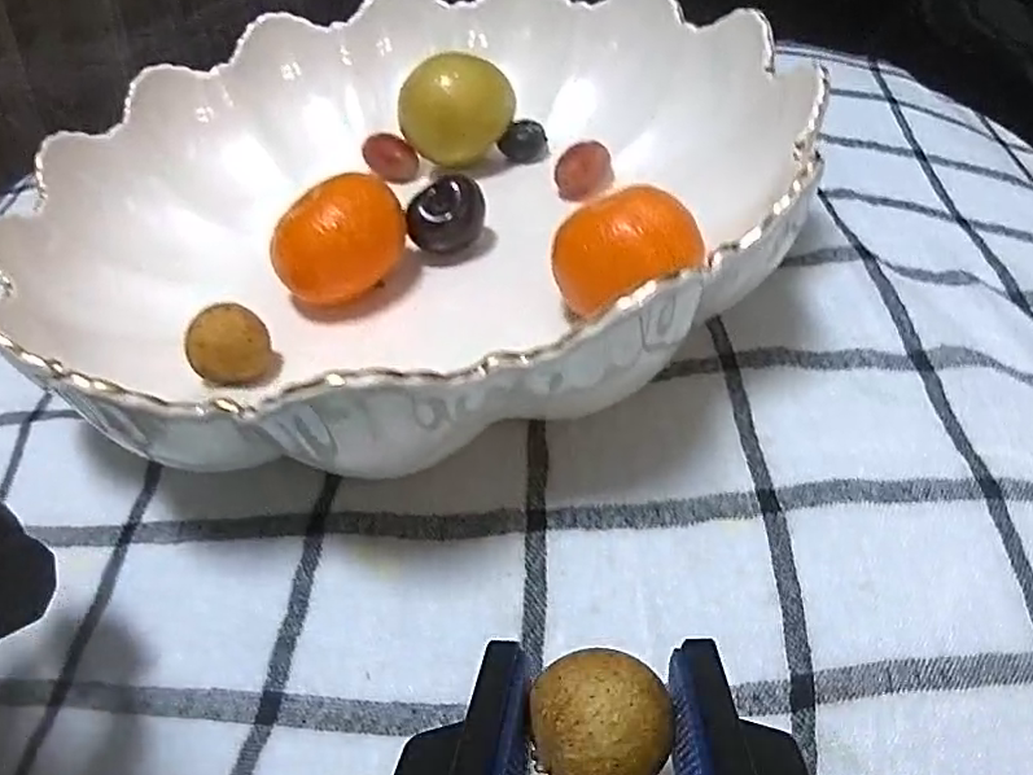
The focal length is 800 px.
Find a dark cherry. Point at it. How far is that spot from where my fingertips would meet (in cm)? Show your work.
Where the fingertips would meet: pixel (605, 670), depth ≈ 12.9 cm
Dark cherry: pixel (446, 213), depth ≈ 25.5 cm
Forward = object depth - fingertip depth = 25.5 - 12.9 = 12.6 cm
Right of the fingertips ≈ -5.2 cm
Down from the fingertips ≈ -11.5 cm
Distance = √(forward² + right² + down²) = √(12.6² + (-5.2)² + (-11.5)²) = 17.8 cm
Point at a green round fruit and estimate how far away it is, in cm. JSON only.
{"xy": [454, 103], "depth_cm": 28.6}
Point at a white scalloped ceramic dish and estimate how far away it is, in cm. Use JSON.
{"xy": [158, 213], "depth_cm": 27.8}
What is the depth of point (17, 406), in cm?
23.6
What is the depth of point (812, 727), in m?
0.158
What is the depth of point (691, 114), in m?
0.285
